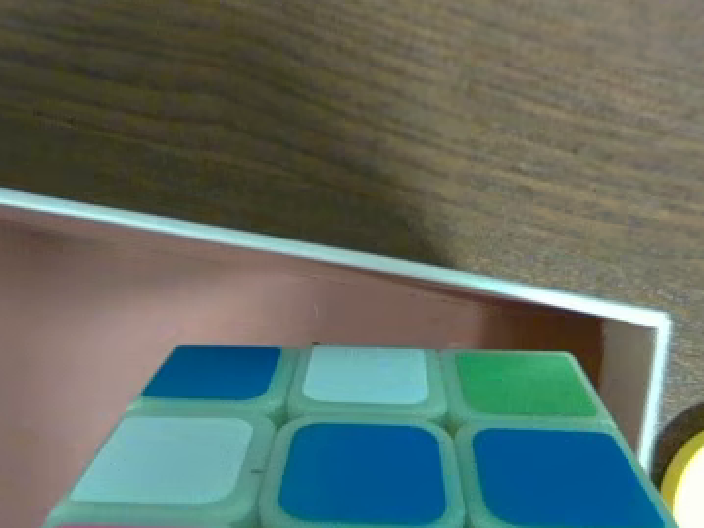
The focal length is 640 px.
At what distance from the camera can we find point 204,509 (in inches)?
2.61

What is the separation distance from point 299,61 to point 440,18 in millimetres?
43

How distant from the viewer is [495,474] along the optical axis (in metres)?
0.073

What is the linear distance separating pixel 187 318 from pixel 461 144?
0.303ft

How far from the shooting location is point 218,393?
0.086 metres

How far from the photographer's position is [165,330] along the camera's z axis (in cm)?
17.2

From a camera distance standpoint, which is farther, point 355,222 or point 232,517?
point 355,222

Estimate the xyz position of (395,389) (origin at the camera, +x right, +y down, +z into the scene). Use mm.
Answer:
(6, 17, 87)

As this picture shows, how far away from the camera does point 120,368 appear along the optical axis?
170mm

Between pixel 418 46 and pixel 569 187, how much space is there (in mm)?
60

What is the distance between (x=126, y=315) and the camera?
0.171m

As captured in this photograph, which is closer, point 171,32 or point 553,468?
point 553,468

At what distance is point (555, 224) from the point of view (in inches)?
7.41

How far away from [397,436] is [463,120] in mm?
128

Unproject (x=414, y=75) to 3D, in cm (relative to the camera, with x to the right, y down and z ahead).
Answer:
(1.8, -5.4, 18.6)

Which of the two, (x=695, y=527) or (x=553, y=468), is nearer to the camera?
(x=553, y=468)

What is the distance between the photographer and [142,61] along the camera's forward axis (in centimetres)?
17.7

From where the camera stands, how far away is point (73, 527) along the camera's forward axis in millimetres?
63

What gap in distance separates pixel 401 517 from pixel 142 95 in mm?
147

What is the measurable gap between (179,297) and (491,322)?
8.7 centimetres

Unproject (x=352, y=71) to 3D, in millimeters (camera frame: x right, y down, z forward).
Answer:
(0, -55, 184)
